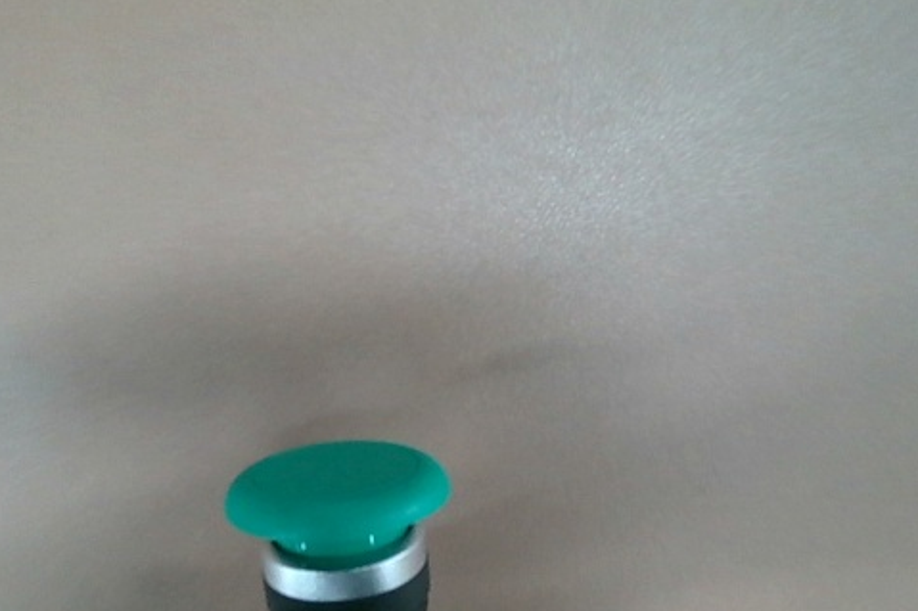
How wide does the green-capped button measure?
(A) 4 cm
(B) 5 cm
(A) 4 cm

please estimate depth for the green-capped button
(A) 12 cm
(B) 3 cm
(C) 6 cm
(A) 12 cm

